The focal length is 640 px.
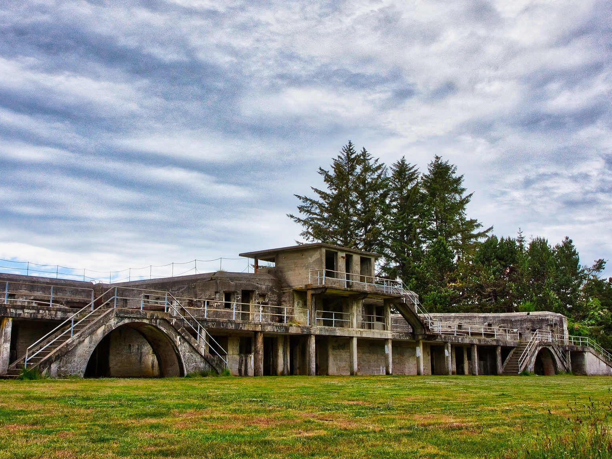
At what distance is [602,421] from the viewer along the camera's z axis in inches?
370

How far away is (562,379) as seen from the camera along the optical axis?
33.6 m

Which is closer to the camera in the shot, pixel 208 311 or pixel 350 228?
pixel 208 311

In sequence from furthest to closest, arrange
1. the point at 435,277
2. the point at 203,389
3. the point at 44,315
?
the point at 435,277
the point at 44,315
the point at 203,389

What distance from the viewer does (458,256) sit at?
68.2 m

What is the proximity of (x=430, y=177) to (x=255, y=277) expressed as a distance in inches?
1530

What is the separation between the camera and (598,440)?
22.4ft

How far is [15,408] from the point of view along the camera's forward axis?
9775 millimetres

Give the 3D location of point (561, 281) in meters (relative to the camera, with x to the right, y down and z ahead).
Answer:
(26.76, 5.49, 67.66)

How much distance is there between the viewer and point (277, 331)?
31.0 metres

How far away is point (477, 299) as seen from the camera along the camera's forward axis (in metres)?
60.8

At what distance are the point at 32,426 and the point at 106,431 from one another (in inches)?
39.9

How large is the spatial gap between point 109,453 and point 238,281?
28678mm

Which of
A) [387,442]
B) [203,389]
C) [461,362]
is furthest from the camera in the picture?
[461,362]

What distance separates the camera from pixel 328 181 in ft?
214

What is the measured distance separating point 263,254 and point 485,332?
20479 millimetres

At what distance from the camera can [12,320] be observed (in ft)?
79.1

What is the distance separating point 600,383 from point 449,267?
36.3m

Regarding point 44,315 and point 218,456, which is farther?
point 44,315

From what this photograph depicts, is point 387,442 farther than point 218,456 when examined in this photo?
Yes

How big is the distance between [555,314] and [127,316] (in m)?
39.4

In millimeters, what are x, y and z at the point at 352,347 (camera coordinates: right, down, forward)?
(2610, 6625, 36144)

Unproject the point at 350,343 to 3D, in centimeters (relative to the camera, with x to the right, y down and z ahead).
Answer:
(259, 671, 3786)
